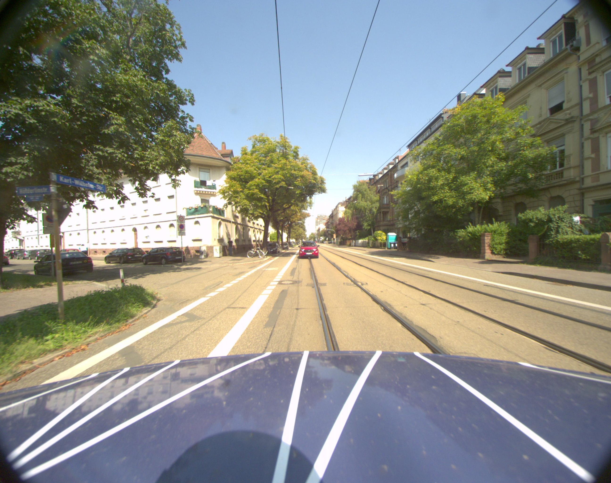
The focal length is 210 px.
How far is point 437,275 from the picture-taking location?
33.6 feet

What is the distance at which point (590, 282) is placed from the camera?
7559 mm

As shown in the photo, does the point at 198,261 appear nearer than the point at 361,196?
Yes

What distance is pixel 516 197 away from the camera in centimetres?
1757

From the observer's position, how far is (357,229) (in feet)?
203

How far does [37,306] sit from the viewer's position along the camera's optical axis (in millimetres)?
6293

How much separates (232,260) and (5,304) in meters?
13.0

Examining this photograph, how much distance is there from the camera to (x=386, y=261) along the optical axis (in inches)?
671

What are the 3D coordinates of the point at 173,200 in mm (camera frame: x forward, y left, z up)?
(22544, 14020, 4546)

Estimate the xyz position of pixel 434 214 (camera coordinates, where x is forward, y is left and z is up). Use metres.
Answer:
(17.53, -10.42, 2.40)

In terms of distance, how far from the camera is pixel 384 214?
4722cm

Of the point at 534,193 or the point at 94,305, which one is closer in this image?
the point at 94,305

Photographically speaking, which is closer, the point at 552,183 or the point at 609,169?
the point at 609,169

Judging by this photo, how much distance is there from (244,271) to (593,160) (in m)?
21.8

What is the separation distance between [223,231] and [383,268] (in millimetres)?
16946

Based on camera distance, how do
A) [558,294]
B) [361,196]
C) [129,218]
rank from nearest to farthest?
[558,294], [129,218], [361,196]

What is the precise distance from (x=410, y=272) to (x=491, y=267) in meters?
4.95

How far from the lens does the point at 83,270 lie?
42.2ft

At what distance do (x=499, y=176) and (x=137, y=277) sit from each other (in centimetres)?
2341

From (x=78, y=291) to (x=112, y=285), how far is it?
166 cm

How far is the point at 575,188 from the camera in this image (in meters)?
13.7

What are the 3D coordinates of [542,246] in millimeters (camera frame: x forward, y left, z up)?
(10581, -11620, -134)

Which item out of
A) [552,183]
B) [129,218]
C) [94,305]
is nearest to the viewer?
[94,305]
